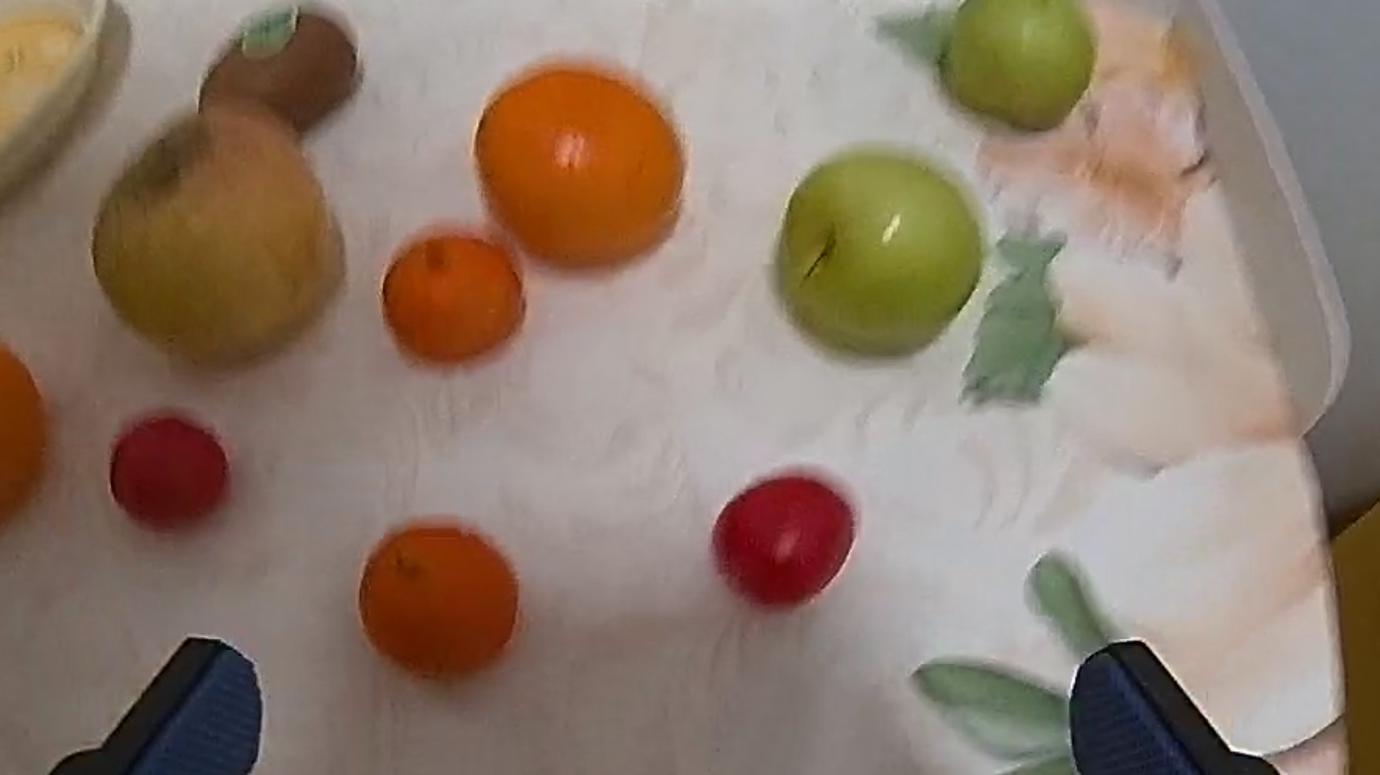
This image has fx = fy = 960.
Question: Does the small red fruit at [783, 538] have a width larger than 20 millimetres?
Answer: yes

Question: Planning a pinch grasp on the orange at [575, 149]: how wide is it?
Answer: approximately 56 millimetres

